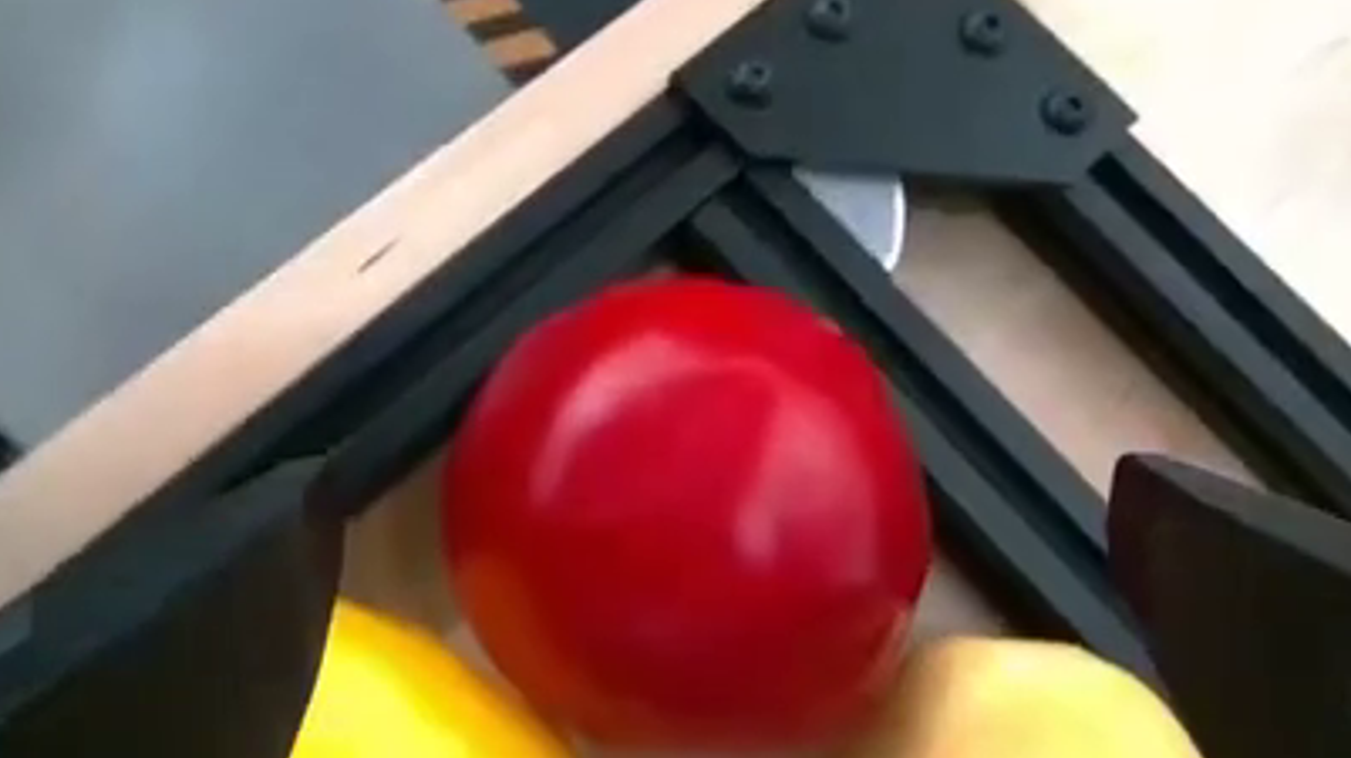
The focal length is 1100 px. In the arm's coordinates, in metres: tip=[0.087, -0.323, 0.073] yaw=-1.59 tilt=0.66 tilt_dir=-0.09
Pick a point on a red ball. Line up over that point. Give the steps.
Red ball: at (688, 510)
Where the gripper would land: (712, 536)
Gap right in the picture ≈ -0.003 m
Gap up in the picture ≈ 0.003 m
Picture right, in the arm's axes = (cos(yaw), sin(yaw)) = (cos(-1.59), sin(-1.59)) = (-0.019, -1.000)
Picture up, in the arm's axes = (-sin(yaw), cos(yaw)) = (1.000, -0.019)
Move = gap right × picture right + gap up × picture up = -0.003 × (-0.019, -1.000) + 0.003 × (1.000, -0.019) = (0.003, 0.003) m
New position = tip + move = (0.087, -0.323) + (0.003, 0.003) = (0.090, -0.320) m
Distance to move = √(0.003² + 0.003²) = 0.004 m
Lined up to begin with (within 0.02 m)? 0.004 < 0.02, so yes
